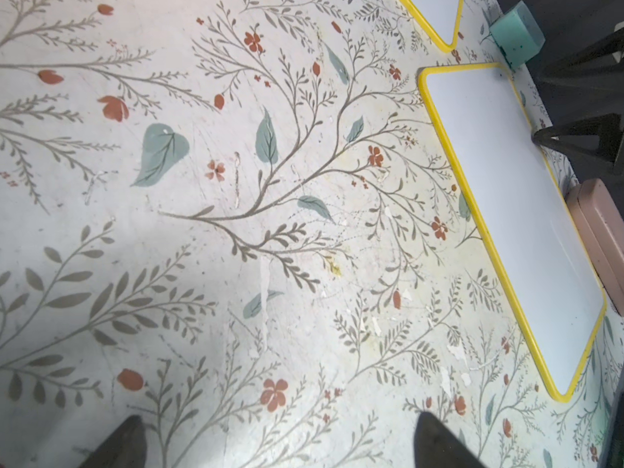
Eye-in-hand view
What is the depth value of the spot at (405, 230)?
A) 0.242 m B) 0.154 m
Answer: A)
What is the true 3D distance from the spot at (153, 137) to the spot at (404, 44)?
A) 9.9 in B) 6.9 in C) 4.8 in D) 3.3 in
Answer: A)
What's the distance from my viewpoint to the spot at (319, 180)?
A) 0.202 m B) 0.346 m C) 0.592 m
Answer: A)
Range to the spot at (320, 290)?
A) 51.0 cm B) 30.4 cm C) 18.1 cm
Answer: C)
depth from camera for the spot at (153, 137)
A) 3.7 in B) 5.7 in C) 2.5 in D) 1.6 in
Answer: B)
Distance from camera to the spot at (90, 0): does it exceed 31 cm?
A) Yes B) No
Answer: B)
